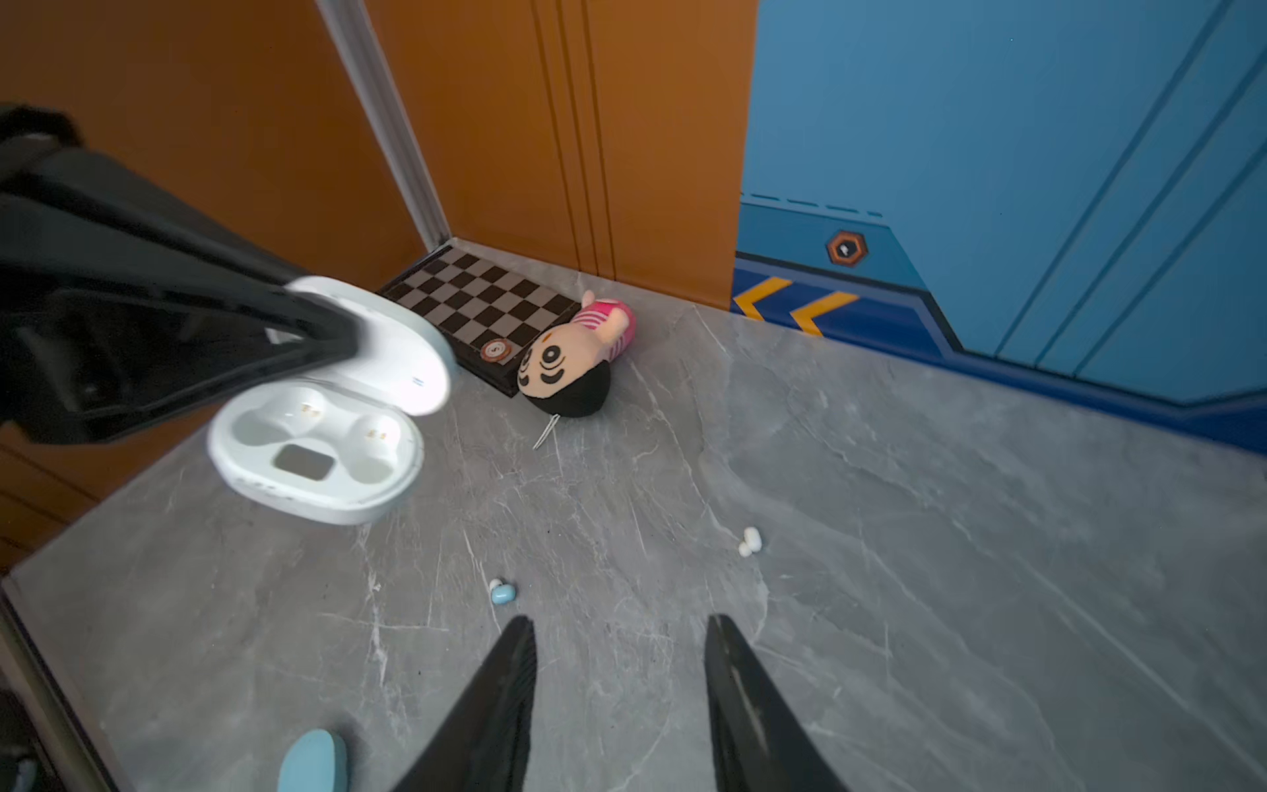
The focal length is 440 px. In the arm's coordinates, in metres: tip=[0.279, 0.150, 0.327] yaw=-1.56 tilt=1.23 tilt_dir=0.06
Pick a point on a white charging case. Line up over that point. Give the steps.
White charging case: at (314, 443)
Where the gripper would land: (673, 776)
Offset right in the picture ≈ -0.094 m
Offset up in the picture ≈ 0.055 m
Picture right, in the arm's axes = (cos(yaw), sin(yaw)) = (cos(-1.56), sin(-1.56)) = (0.011, -1.000)
Picture up, in the arm's axes = (-sin(yaw), cos(yaw)) = (1.000, 0.011)
Move = offset right * picture right + offset up * picture up = -0.094 * (0.011, -1.000) + 0.055 * (1.000, 0.011) = (0.054, 0.095) m
New position = tip + move = (0.279, 0.150) + (0.054, 0.095) = (0.333, 0.245) m
Distance to move = sqrt(0.054^2 + 0.095^2) = 0.109 m
Lined up to begin with (within 0.02 m)? 0.109 >= 0.02, so no
